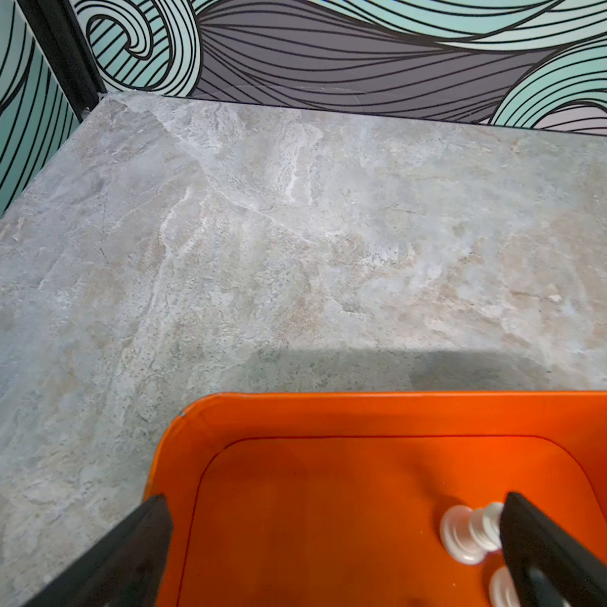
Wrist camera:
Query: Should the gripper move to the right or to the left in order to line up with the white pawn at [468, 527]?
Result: right
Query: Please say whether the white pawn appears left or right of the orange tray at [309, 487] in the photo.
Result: right
